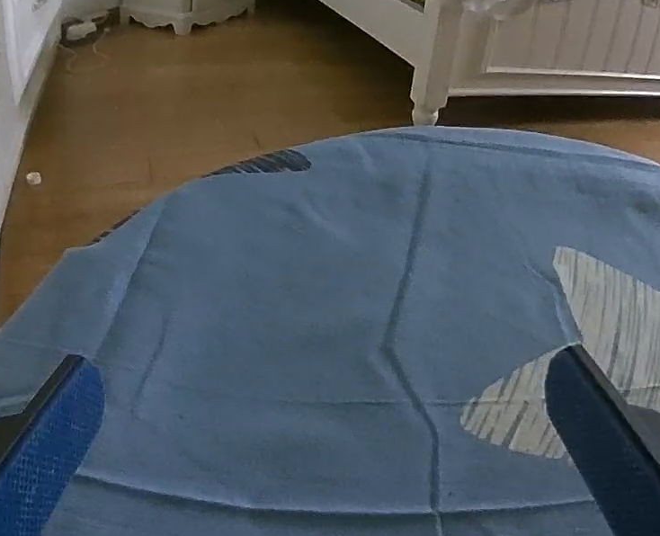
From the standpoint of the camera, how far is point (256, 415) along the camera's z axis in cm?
19.7

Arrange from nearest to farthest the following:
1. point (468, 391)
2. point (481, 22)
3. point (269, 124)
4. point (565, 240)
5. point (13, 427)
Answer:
point (13, 427) → point (468, 391) → point (565, 240) → point (481, 22) → point (269, 124)

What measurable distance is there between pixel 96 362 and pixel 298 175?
159 mm

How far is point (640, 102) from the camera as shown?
7.010 ft

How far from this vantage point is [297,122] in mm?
1628

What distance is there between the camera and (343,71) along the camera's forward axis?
1.987 meters

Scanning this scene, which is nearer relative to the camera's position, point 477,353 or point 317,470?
point 317,470

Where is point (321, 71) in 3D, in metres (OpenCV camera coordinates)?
(-0.032, -0.729, 1.973)

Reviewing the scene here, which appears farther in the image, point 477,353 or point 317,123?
point 317,123

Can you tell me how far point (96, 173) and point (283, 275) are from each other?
125.4cm

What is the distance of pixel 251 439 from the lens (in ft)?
0.622

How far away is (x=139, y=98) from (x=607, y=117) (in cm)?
176.2

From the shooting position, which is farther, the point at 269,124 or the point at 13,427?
the point at 269,124

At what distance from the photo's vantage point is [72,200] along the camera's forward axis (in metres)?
1.235

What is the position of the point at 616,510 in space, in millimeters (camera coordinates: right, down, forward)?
(48, 42, 78)

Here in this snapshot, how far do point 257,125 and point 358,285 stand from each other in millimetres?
1431

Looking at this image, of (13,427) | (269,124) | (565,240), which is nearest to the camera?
(13,427)

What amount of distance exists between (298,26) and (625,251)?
7.967 feet

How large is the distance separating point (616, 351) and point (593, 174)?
0.160 metres

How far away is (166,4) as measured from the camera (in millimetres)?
2145

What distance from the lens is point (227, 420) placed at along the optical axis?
0.194m

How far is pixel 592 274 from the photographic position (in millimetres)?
275

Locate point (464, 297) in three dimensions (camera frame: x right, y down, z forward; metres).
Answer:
(0.063, 0.014, 0.255)
